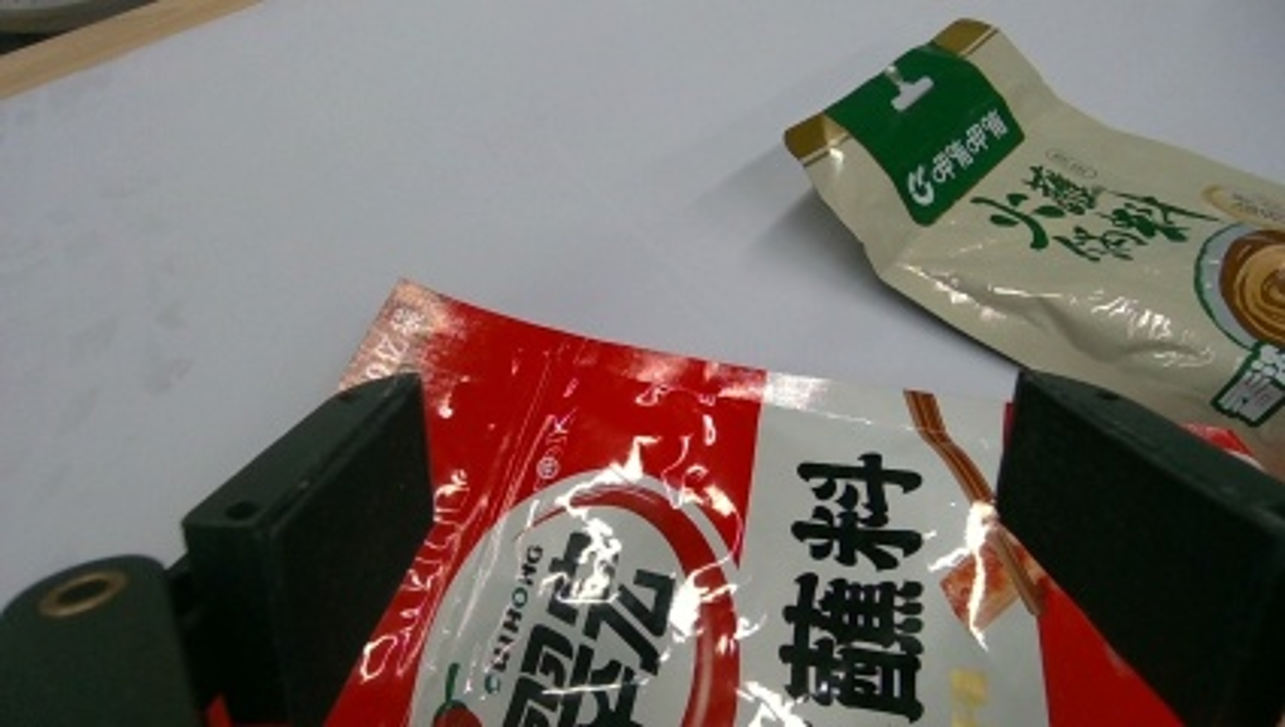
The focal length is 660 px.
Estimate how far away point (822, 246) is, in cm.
20.6
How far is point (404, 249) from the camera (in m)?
0.210
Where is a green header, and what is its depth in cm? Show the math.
Location: (937, 143)
Edge pixels: (886, 73), (976, 179)
Apparent size = sqrt((976 - 886)^2 + (179 - 73)^2) = 139 px
True size ≈ 4.6 cm
Distance = focal length * true size / apparent size = 660 * 4.6 / 139 = 21.8 cm
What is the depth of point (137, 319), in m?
0.196
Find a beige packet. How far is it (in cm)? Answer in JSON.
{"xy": [1086, 243], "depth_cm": 19.2}
